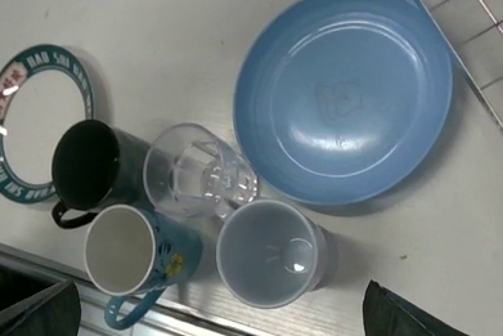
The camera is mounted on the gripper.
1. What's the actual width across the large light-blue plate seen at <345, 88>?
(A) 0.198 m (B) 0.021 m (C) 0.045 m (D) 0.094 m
A
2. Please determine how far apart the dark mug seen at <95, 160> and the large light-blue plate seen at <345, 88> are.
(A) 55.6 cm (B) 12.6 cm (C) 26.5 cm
C
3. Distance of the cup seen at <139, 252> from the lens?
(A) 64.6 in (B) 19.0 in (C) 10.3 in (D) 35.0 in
B
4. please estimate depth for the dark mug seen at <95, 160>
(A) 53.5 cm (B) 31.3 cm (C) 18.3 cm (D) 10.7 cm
A
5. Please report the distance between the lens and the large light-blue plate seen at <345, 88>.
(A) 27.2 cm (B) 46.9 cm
B
